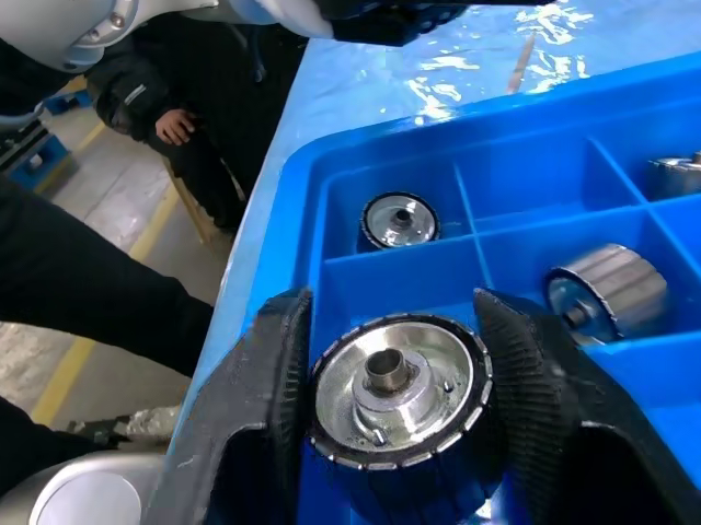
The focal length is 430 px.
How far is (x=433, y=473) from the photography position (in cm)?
7.2

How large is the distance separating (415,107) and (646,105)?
18.6 cm

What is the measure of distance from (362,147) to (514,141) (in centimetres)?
6.0

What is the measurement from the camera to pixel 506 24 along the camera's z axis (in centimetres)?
39.6

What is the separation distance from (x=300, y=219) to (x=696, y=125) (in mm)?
151

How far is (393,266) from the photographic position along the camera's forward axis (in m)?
0.152

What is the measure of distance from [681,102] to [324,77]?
0.324 meters

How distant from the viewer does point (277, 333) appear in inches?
3.17

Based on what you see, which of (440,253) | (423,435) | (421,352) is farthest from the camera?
(440,253)

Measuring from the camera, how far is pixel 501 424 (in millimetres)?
78

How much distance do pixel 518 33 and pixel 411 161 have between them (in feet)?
0.933

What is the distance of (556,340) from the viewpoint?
0.239 ft

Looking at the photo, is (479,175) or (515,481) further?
(479,175)

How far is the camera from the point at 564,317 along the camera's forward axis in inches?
5.70

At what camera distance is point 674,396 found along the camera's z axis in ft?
0.400

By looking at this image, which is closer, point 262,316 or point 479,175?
point 262,316

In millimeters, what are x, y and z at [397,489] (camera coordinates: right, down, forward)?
(9, 38, 73)

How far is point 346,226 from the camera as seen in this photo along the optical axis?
0.613 feet

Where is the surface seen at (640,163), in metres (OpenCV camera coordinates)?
(0.116, -0.040, 0.168)

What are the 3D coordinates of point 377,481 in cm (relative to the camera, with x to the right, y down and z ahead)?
(0.5, 3.6, 7.2)

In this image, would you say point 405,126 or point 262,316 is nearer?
point 262,316

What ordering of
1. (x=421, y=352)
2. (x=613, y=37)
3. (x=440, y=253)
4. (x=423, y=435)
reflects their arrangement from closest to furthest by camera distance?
(x=423, y=435) < (x=421, y=352) < (x=440, y=253) < (x=613, y=37)

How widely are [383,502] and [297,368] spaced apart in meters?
0.028
